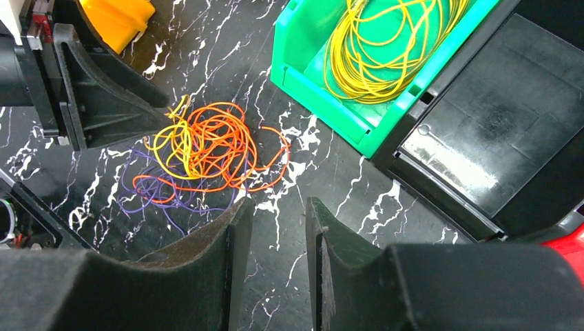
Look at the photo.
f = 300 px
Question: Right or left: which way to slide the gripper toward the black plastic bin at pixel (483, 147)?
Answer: Right.

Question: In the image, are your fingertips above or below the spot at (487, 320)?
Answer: Above.

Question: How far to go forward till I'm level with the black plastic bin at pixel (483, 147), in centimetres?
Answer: 9.3 cm.

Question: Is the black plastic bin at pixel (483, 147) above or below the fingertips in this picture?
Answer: Above.

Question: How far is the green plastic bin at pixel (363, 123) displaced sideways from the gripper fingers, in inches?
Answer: Right by 2.7 in.

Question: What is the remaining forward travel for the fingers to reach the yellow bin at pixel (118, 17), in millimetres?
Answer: 262 mm.

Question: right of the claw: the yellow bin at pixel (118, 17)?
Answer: No.

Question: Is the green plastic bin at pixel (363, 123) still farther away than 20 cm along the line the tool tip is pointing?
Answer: No.

